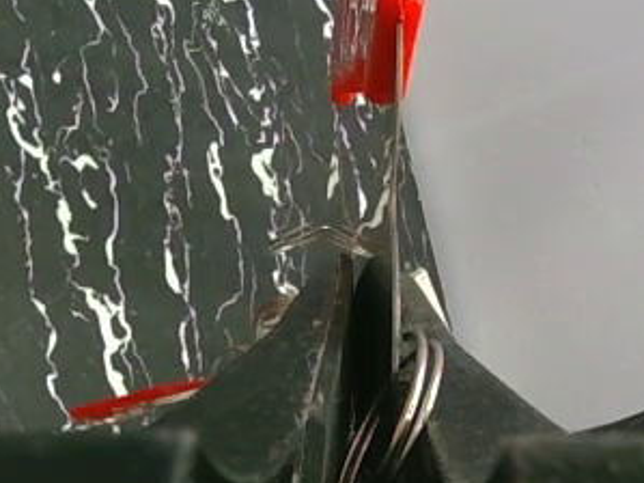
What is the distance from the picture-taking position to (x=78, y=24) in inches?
18.75

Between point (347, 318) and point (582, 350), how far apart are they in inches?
25.88

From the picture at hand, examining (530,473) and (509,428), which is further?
(509,428)

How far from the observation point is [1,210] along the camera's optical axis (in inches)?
15.73

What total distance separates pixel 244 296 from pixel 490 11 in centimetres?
43.5

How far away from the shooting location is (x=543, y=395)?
75.1cm

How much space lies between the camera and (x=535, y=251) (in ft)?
2.505

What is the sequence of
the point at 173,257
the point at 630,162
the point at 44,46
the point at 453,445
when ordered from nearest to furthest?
the point at 453,445, the point at 44,46, the point at 173,257, the point at 630,162

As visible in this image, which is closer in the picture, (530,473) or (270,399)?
(530,473)

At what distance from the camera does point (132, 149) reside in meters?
0.483

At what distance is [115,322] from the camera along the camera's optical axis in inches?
17.21

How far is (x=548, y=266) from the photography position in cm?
75.6

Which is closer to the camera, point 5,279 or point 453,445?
point 453,445

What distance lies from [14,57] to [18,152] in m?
0.052

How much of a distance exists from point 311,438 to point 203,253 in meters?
0.433

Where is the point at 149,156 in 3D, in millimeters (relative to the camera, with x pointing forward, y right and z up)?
(494, -99, 50)

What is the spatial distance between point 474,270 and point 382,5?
663 mm

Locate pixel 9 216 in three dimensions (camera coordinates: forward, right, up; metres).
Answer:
(0.402, -0.145, 0.012)

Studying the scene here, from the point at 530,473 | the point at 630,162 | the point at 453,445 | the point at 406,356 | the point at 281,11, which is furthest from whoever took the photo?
the point at 630,162

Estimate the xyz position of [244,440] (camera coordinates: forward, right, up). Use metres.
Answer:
(0.080, -0.007, -0.018)

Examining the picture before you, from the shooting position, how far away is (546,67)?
0.770 meters

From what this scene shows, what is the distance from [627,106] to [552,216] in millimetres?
118

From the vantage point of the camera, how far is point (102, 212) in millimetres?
451
